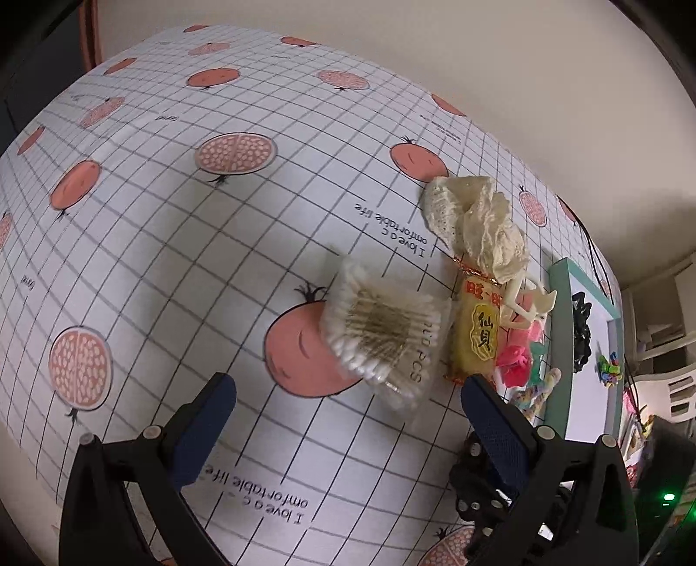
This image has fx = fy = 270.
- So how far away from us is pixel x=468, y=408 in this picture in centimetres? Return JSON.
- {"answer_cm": 9.8}
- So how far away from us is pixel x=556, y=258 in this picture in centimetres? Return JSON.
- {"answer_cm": 28.3}
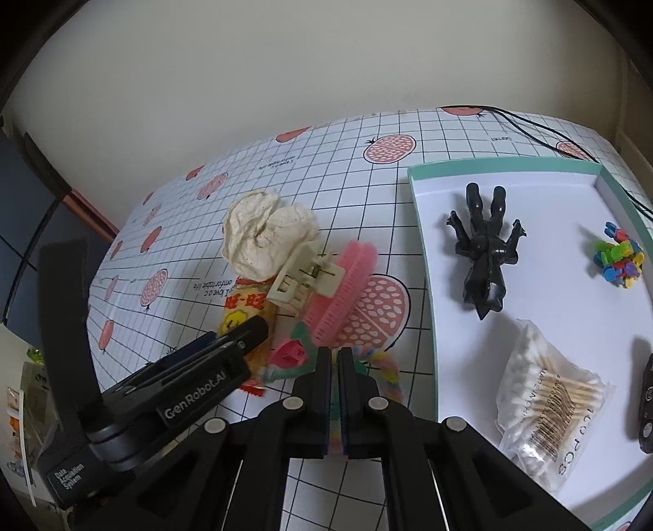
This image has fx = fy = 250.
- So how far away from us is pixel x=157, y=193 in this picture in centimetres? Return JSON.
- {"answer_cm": 59.1}
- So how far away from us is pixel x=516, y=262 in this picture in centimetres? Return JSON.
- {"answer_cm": 12.9}
